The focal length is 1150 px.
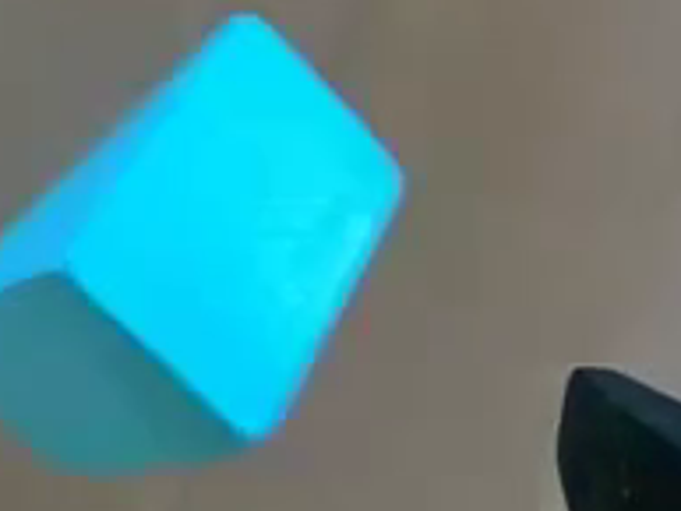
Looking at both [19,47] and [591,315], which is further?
[591,315]

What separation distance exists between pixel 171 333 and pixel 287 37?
4.0cm

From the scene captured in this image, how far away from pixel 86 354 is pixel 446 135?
0.051 m

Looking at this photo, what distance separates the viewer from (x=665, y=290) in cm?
15.4

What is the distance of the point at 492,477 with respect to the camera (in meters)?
0.159

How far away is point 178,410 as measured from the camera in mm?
116

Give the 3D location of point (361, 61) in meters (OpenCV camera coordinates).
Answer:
(0.002, -0.023, 0.135)

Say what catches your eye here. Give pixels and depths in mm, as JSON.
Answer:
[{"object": "teal block", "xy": [164, 262], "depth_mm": 112}]

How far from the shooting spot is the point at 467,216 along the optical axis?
144 millimetres

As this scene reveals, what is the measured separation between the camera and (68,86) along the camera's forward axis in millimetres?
128

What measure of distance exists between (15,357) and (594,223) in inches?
2.87

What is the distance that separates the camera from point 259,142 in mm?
122

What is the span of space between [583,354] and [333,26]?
55 mm

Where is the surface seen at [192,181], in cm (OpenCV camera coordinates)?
(-1.5, -0.8, 11.6)

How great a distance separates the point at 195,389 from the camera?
11.2 cm

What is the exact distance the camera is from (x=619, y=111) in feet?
0.472

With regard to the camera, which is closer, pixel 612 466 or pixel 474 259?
pixel 612 466

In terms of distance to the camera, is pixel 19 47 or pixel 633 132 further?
pixel 633 132
